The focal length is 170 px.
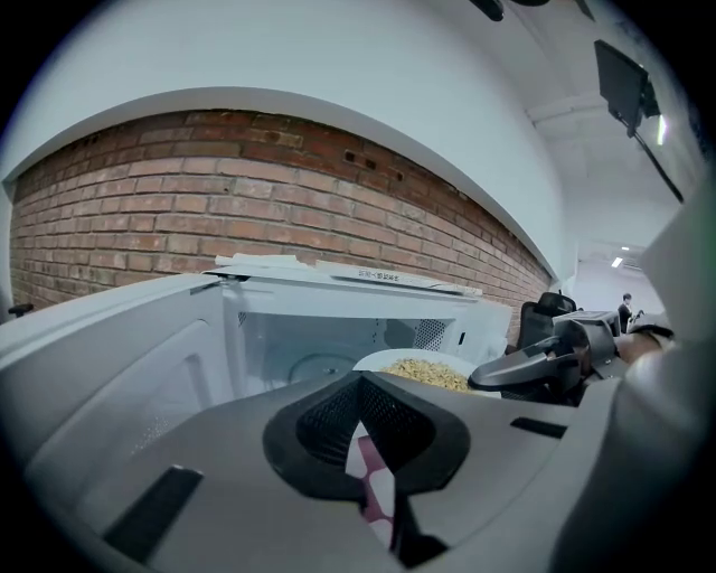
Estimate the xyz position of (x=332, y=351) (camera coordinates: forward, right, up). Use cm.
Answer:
(41.5, -6.4, -16.3)

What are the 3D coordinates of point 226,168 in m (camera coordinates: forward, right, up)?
(0.351, -0.376, 0.344)

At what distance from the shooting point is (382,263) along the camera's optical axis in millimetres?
589

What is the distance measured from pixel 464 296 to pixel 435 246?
494 millimetres

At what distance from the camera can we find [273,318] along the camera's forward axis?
384 millimetres

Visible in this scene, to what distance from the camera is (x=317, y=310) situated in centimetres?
15.4

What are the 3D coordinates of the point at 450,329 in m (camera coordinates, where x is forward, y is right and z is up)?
(0.245, 0.146, -0.066)

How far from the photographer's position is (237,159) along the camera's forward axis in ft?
1.167

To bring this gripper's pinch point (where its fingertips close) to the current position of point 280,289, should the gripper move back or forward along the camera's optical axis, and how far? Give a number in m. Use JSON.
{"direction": "forward", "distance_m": 0.027}

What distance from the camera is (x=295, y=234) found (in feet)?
1.530

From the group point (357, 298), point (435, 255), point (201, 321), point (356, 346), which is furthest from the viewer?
point (435, 255)

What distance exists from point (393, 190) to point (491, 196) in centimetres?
45.8

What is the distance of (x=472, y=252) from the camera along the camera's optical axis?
772mm

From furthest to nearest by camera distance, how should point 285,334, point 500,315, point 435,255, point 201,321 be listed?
1. point 435,255
2. point 285,334
3. point 500,315
4. point 201,321

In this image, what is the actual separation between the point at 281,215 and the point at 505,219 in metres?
1.086

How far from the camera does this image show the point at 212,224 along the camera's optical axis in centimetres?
37.1

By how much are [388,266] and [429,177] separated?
41.9cm

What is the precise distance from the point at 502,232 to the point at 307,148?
46.51 inches

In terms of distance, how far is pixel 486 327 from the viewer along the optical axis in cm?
23.1

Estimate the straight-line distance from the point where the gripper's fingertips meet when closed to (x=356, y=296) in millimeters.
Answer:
72

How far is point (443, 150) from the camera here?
0.437 meters

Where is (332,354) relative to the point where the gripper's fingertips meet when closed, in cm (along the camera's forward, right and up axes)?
(29.5, -7.1, -11.2)

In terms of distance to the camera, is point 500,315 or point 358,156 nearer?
point 500,315

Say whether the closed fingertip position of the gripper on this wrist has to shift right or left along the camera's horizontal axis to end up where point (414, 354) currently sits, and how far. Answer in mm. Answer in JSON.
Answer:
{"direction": "right", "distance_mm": 59}

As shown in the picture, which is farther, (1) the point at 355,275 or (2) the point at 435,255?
(2) the point at 435,255

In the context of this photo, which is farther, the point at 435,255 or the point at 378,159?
the point at 435,255

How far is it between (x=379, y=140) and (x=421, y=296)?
0.533 m
